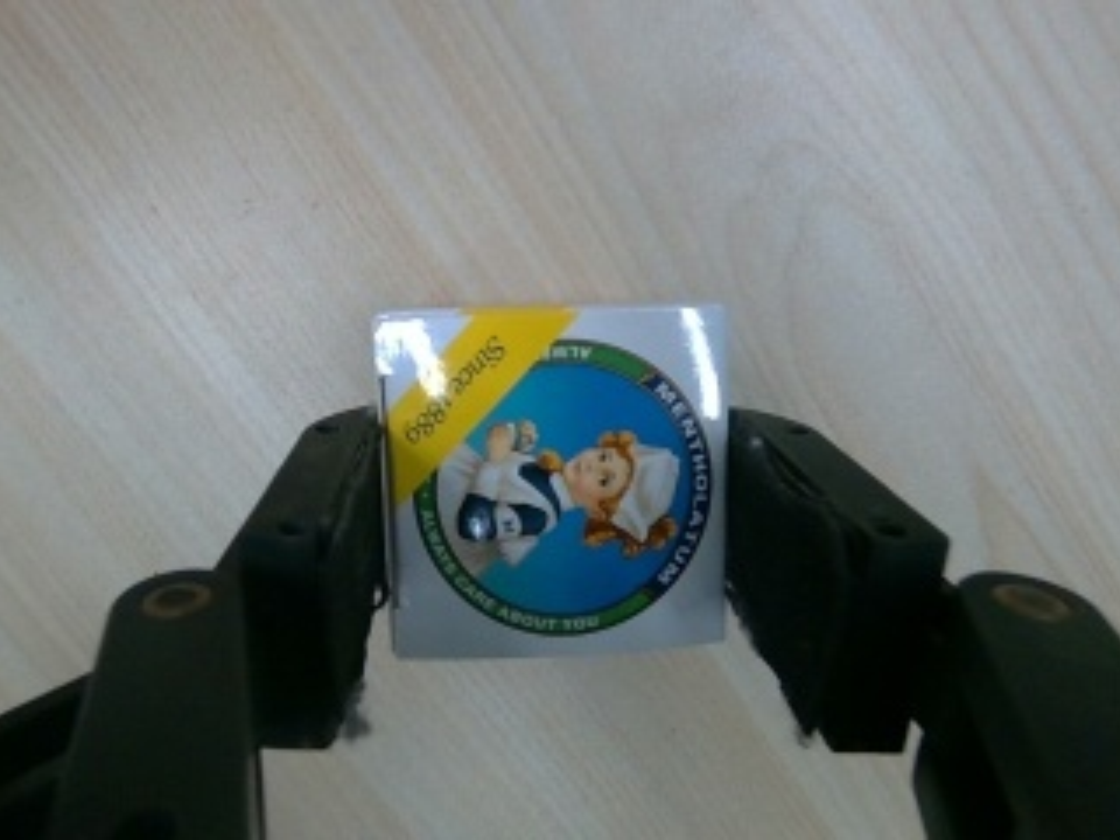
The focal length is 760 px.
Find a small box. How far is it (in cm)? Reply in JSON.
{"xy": [554, 407], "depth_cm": 9.6}
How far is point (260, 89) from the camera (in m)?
0.146
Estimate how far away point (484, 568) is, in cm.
9.8
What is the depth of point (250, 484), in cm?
15.9
